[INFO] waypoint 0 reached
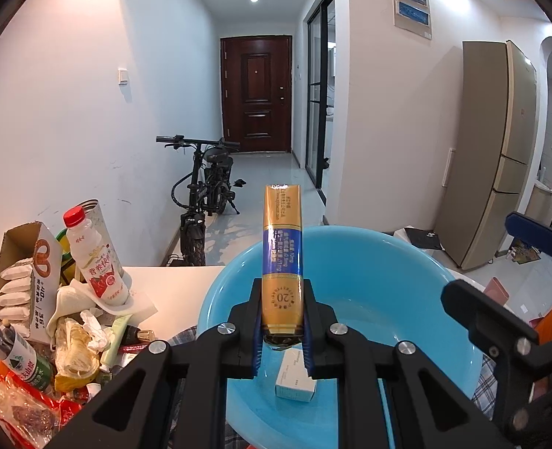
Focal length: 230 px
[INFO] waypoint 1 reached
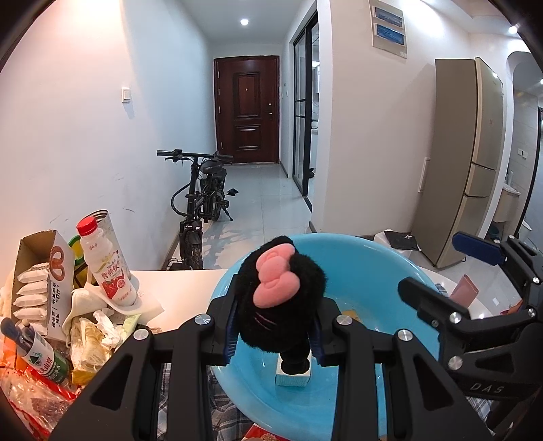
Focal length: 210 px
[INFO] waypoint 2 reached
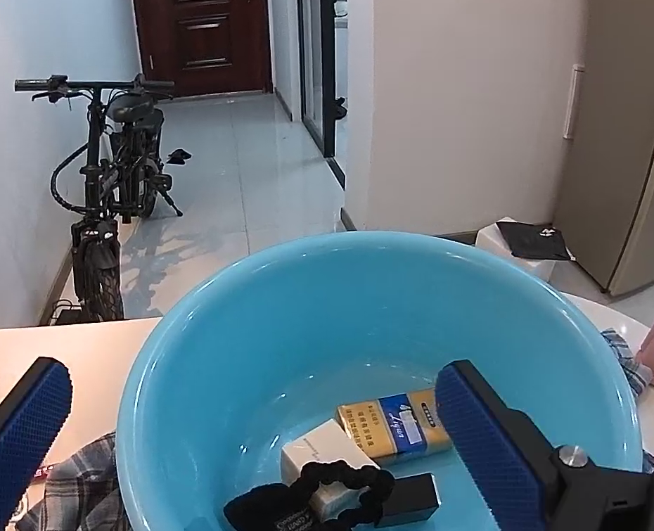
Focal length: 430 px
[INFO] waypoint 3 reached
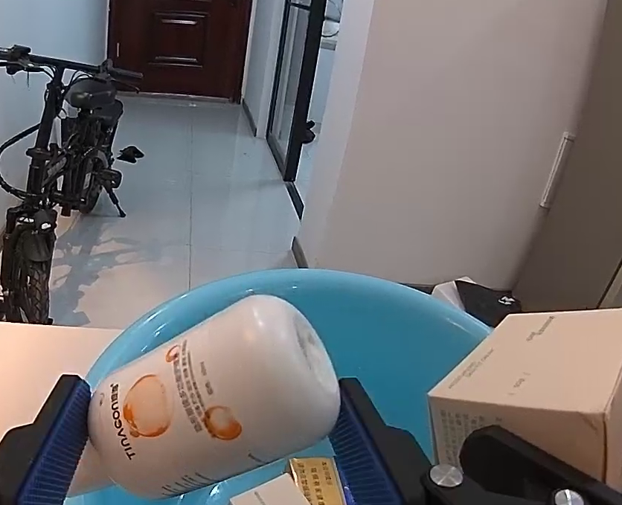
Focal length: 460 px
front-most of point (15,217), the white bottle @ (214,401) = white bottle @ (214,401)
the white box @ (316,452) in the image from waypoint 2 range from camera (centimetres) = 25.4
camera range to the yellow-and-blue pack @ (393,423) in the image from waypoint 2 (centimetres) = 30.7
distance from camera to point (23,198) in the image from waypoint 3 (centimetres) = 106.3
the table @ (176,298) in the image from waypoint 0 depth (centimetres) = 35.6
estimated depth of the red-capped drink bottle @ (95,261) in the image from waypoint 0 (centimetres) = 26.7
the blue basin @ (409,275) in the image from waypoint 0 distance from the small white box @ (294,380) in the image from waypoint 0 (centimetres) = 20.5
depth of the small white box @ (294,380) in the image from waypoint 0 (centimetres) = 19.3
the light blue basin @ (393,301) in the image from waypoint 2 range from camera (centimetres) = 34.6
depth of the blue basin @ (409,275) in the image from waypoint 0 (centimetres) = 27.0
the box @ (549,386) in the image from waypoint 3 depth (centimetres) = 10.2
